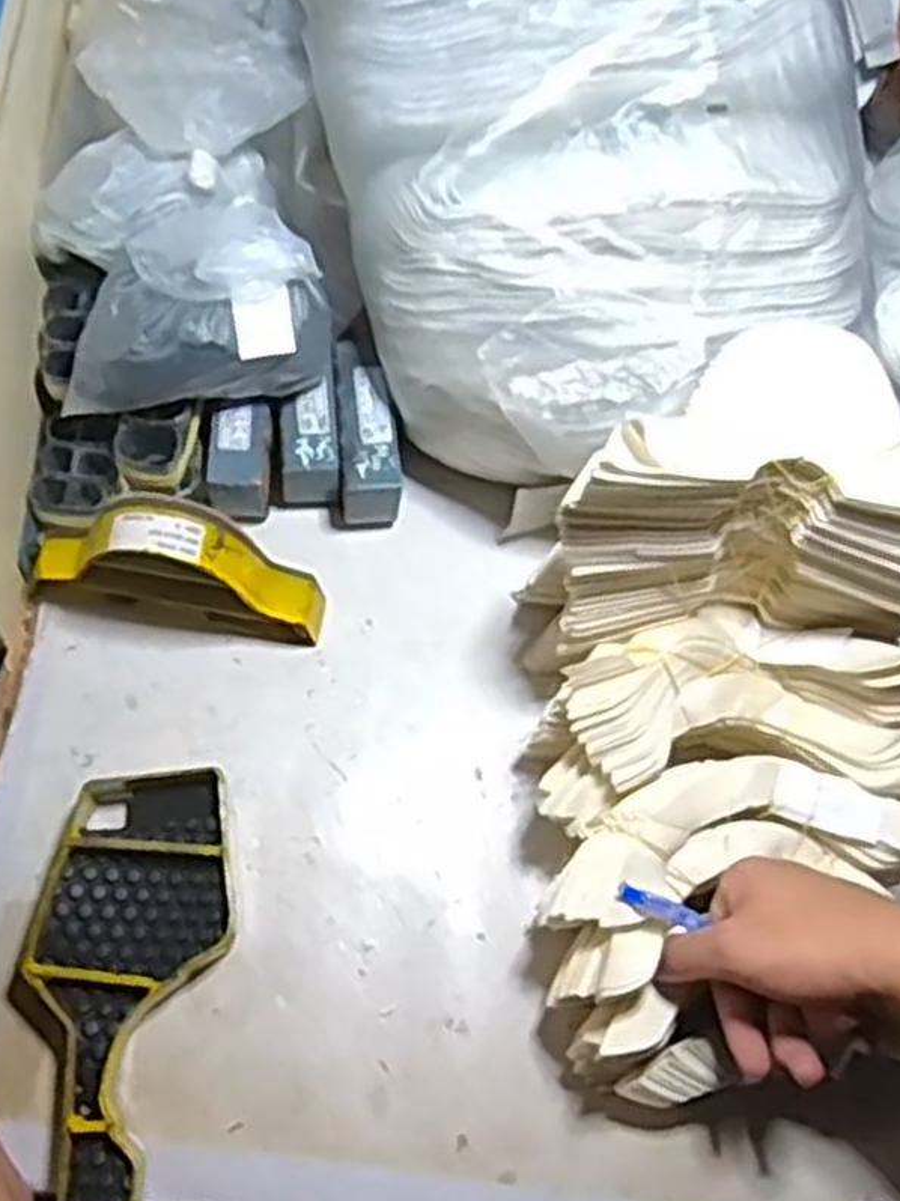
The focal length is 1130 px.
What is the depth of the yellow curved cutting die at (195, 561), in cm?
61.7
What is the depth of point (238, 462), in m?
0.638
